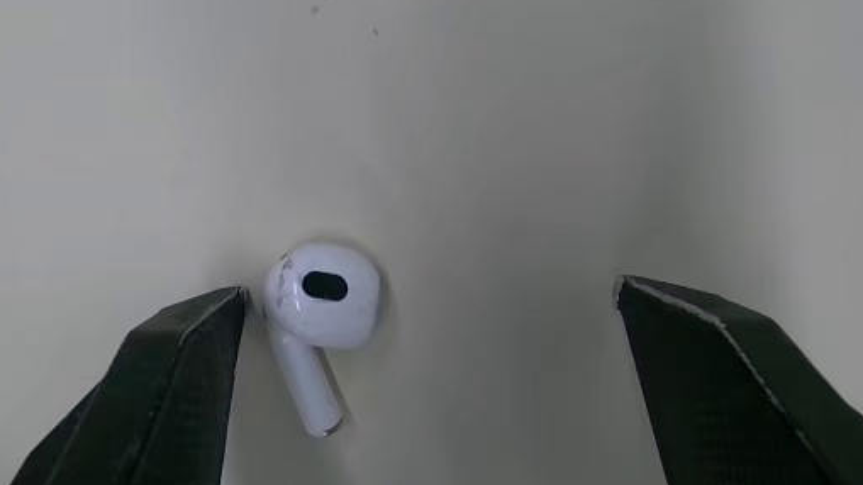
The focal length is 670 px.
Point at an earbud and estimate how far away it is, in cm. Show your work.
Position in the image: (322, 290)
Opposite edges: (289, 389), (340, 247)
Apparent size = √((340 - 289)² + (389 - 247)²) = 151 px
Real size ≈ 2.4 cm
Depth = focal length · real size / apparent size = 670 · 2.4 / 151 = 10.6 cm
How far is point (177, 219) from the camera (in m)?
0.102
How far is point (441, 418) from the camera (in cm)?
10.8
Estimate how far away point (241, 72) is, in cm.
9.8
